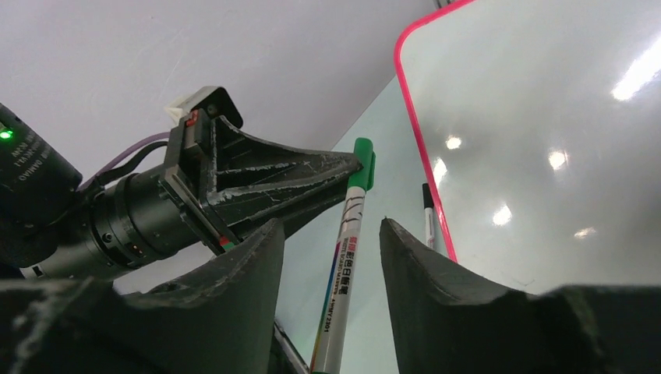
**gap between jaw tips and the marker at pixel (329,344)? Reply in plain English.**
Measured at the fingertips, my distance to the marker at pixel (329,344) is 0.049 meters.

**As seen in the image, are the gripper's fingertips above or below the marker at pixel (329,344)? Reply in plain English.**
The gripper's fingertips appear above the marker at pixel (329,344) in the image.

